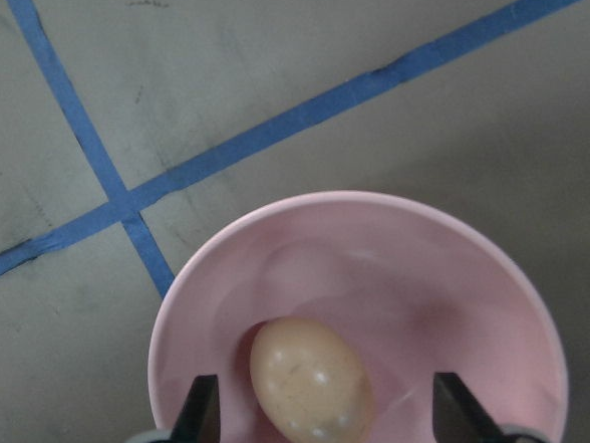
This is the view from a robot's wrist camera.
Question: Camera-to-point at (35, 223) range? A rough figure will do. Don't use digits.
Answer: Twenty-one centimetres

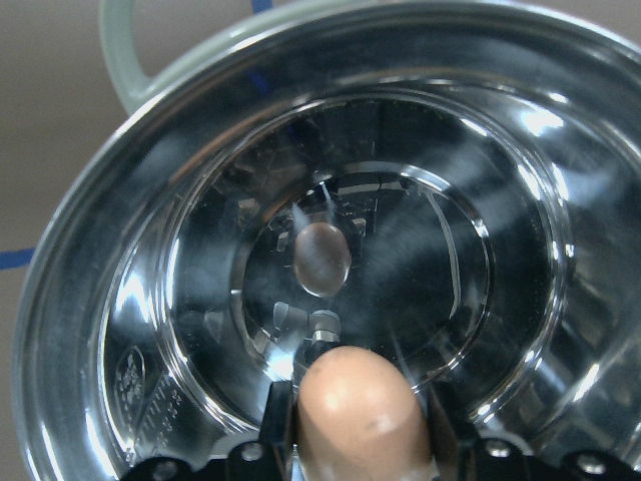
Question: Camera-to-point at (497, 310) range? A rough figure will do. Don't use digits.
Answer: Twenty-four centimetres

